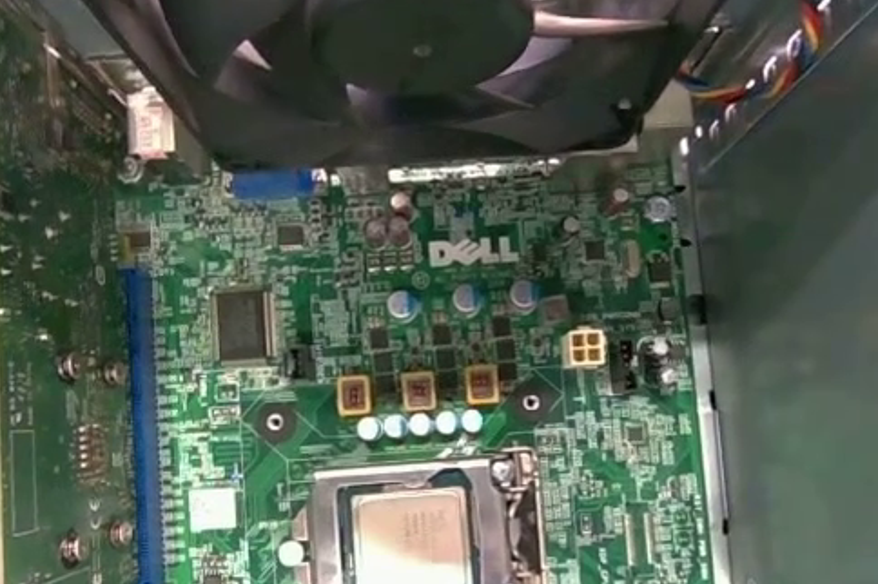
Q: To set a cup at the far right of the pair in the image, next to which object should it go, the chip at (245,311) or the black fan?
A: the black fan
Q: Suppose the chip at (245,311) and the black fan trade spots. Would the chip at (245,311) then be the one farther right in the image?
A: yes
Q: Reading the photo row by row from the top, which of the black fan or the chip at (245,311) would you reach first?
A: the black fan
Q: A laser rangefinder at the camera fires one pulse that strikes both the chip at (245,311) and the black fan. Does the reflection off the chip at (245,311) come back earlier?
A: no
